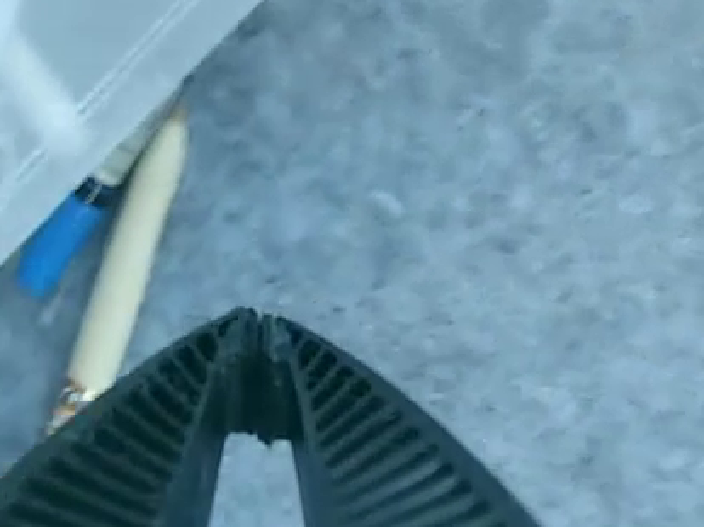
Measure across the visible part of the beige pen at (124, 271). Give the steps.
Actual span ≈ 1.1 cm
Edges: (102, 264), (147, 278)
Apparent span = √((147 − 102)² + (278 − 264)²) = 47 px
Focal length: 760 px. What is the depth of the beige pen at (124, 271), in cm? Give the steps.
Depth = focal length × actual span ÷ apparent span = 760 × 1.1 ÷ 47 = 17.8 cm
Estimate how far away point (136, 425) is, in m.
0.10
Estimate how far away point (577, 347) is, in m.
0.19
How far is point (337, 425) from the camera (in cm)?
9.9
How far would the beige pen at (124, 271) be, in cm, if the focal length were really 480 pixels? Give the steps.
Depth = focal length × actual span ÷ apparent span = 480 × 1.1 ÷ 47 = 11.2 cm
